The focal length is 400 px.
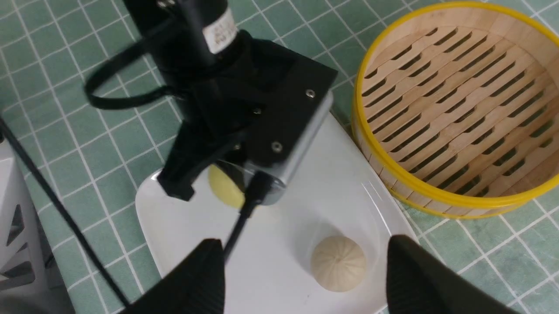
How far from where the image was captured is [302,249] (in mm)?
411

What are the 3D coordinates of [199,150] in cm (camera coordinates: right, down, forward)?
(-5.4, -0.8, 24.1)

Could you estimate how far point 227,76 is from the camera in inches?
8.66

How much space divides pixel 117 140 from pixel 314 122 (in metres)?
0.330

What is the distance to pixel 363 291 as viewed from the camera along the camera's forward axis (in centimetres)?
39.0

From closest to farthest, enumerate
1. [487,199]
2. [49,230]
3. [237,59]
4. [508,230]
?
[237,59]
[487,199]
[508,230]
[49,230]

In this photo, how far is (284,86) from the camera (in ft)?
0.778

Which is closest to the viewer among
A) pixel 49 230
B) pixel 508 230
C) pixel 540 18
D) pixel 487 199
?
pixel 487 199

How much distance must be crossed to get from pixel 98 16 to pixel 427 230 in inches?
19.75

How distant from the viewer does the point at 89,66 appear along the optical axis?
51.6 centimetres

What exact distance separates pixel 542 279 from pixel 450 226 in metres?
0.097

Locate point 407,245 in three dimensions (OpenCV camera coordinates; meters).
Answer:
(0.032, 0.022, 0.106)

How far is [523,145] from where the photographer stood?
40.6 cm

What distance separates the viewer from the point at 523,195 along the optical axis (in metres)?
0.351

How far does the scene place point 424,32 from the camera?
0.459 metres

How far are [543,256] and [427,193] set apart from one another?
5.70 inches

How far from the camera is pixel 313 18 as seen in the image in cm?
51.2

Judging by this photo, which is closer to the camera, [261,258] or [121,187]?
[261,258]

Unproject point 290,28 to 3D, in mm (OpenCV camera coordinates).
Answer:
(3, -175, 511)

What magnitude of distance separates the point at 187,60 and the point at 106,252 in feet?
1.002

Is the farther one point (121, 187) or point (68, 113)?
point (68, 113)

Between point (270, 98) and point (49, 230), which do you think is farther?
point (49, 230)

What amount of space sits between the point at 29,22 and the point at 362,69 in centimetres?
46.8
